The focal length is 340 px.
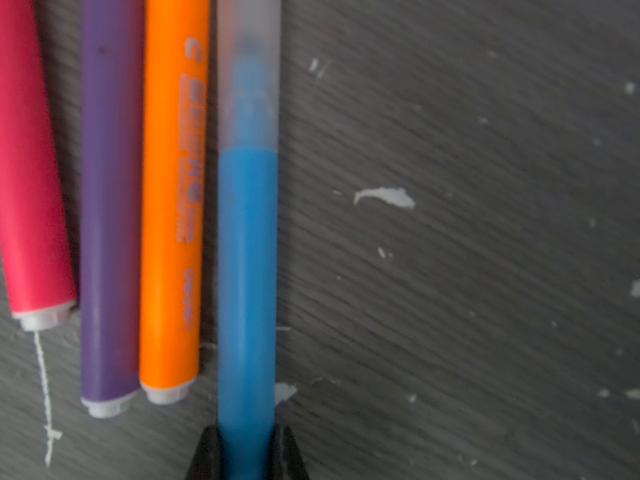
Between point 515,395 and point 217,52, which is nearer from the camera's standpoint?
point 217,52

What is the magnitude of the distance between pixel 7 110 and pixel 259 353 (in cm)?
8.3

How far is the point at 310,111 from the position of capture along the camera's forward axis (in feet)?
0.304

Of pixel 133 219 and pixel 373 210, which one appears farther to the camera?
pixel 373 210

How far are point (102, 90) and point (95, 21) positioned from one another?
15 mm

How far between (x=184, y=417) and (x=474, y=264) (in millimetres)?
92

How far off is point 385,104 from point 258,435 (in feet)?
0.283

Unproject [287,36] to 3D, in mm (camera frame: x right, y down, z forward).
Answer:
(-9, -50, 90)

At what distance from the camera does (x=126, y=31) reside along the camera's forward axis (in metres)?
0.073

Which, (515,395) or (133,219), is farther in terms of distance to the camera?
(515,395)

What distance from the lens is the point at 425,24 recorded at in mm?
96

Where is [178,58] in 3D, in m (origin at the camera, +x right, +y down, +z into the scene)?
(-0.033, -0.039, 0.074)

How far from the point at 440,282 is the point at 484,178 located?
0.028m

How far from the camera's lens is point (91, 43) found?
7.1 centimetres

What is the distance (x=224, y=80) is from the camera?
0.079 meters

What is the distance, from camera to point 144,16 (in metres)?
0.076

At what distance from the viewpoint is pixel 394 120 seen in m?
0.097

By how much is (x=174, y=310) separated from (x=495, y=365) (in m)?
0.090

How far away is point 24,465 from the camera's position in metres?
0.085

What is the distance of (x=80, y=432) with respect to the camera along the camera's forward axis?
0.087m

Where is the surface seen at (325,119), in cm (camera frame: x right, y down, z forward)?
(0.0, -3.0, 9.4)
